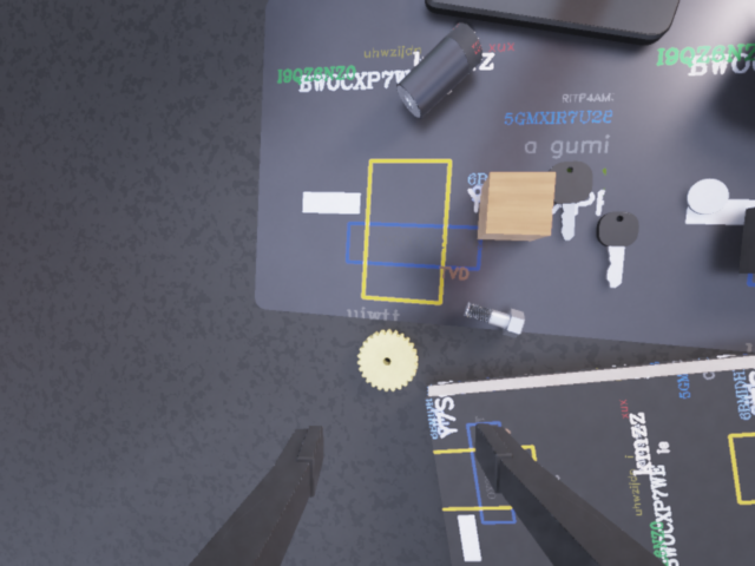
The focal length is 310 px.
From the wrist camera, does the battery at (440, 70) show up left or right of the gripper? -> Right.
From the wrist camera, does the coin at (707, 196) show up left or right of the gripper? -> Right.
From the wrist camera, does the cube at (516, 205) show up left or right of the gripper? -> Right.
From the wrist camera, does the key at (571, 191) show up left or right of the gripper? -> Right.
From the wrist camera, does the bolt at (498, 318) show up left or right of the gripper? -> Right.
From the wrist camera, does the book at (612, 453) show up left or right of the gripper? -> Right.
